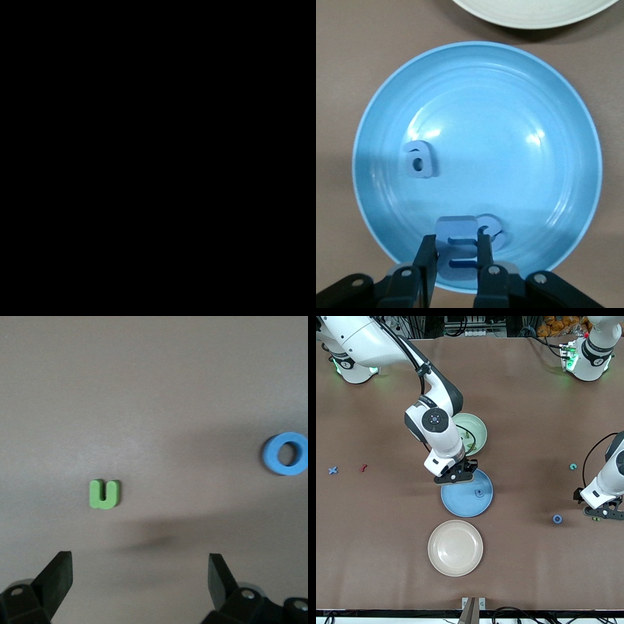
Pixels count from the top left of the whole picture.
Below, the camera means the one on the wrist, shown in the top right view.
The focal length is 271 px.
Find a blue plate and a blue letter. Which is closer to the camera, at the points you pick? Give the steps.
Blue plate: pixel (556, 121), depth ≈ 22.0 cm
Blue letter: pixel (456, 245), depth ≈ 14.9 cm
Depths: 14.9 < 22.0
Closer: blue letter
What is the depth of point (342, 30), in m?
0.256
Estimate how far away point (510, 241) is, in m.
0.234
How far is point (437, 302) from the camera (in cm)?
24.9
